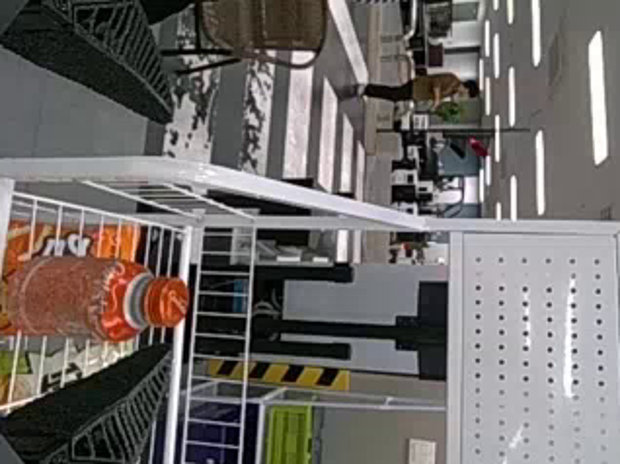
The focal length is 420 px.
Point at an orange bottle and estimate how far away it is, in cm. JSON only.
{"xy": [77, 297], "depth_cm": 30.6}
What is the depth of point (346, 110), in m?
5.51
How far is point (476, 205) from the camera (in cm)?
871.1
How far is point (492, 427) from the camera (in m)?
0.45
